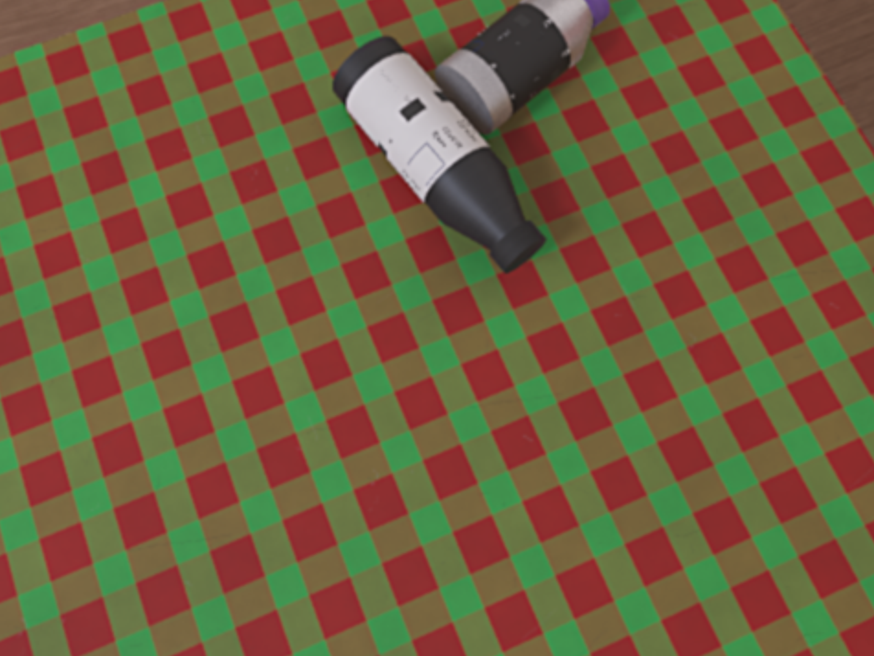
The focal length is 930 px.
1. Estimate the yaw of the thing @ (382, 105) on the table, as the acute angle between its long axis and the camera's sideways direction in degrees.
52 degrees.
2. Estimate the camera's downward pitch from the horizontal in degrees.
75 degrees.
